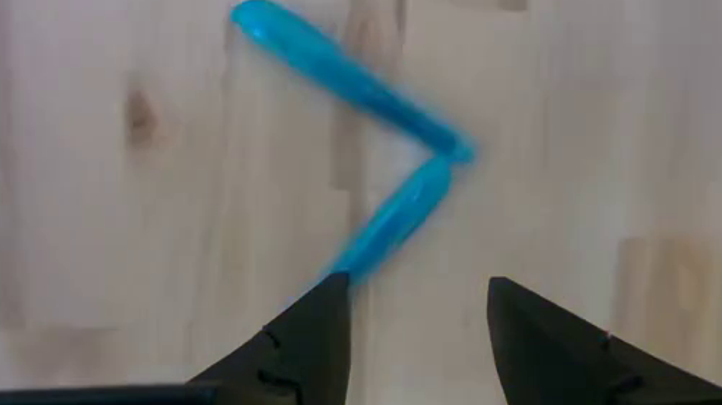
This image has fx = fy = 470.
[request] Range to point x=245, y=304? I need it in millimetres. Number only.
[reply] 159
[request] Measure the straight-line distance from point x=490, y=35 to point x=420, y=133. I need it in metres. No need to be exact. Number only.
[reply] 0.04
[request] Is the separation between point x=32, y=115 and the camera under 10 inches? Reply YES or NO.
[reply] YES
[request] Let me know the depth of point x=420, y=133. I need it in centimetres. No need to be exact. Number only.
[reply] 16
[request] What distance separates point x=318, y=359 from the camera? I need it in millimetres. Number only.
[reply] 69
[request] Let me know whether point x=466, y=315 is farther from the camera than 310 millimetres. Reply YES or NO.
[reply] NO
